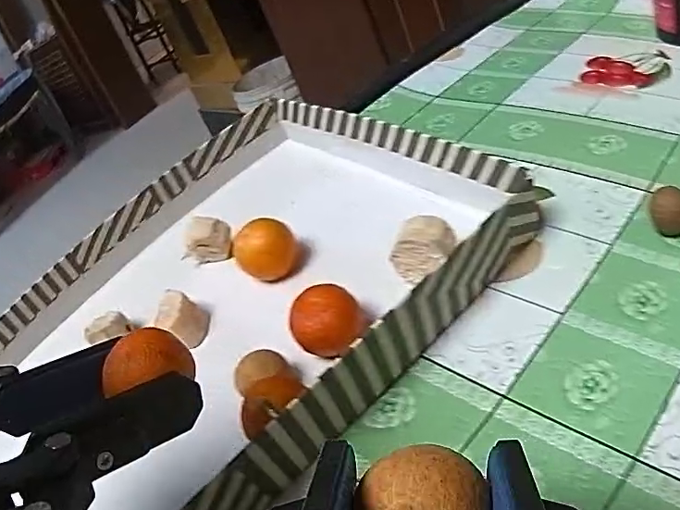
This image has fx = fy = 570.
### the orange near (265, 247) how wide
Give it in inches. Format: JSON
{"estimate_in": 1.3}

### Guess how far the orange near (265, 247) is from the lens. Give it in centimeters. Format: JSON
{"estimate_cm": 28.7}

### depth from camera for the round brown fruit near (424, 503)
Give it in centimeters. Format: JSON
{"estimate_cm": 10.6}

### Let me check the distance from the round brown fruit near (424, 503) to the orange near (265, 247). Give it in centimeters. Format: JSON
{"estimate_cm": 20.9}

